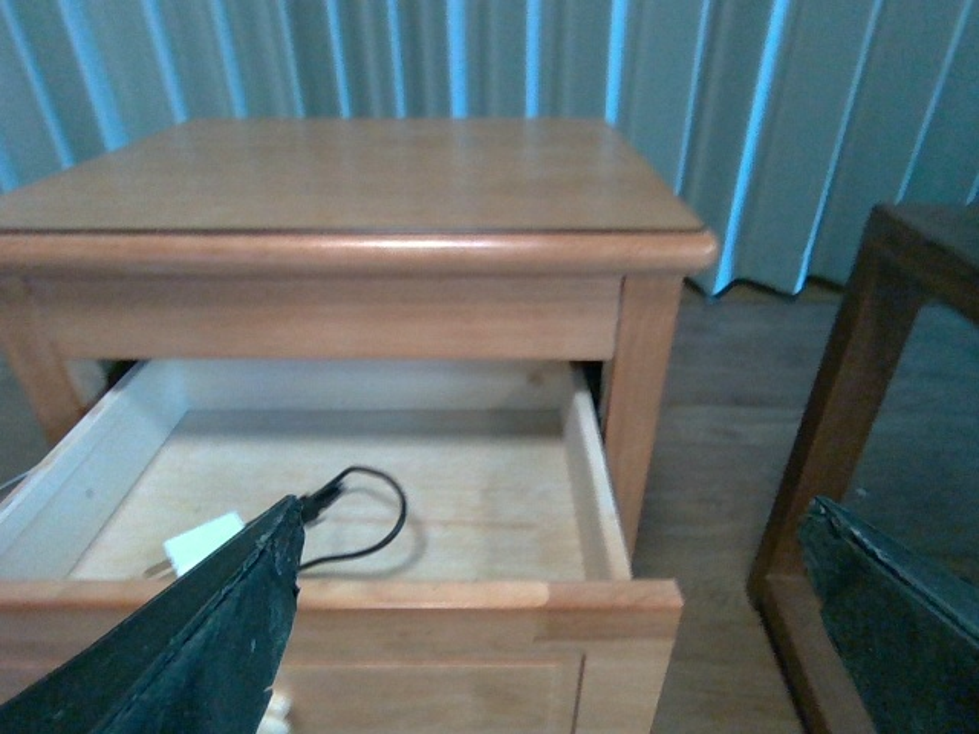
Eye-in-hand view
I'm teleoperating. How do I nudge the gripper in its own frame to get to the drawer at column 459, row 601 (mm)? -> left: 21, down: 139, forward: 95
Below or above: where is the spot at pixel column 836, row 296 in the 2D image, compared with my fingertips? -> above
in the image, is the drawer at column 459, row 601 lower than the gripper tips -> yes
